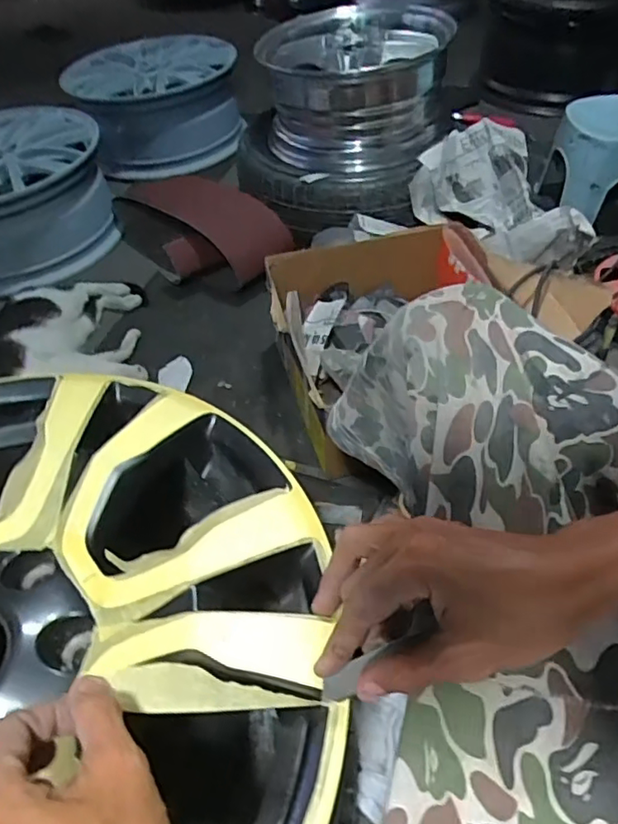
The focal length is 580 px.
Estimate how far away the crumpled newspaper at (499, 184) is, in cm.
116.5
